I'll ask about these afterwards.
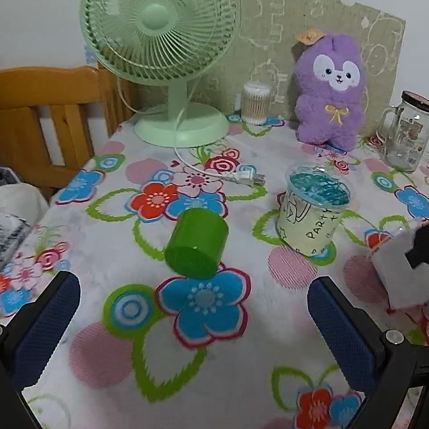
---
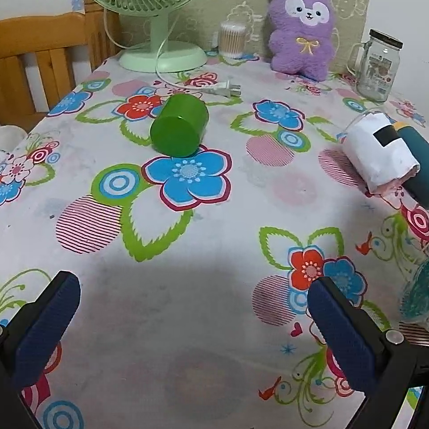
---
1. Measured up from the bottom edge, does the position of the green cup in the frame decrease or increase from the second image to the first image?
decrease
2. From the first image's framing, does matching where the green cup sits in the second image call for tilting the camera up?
no
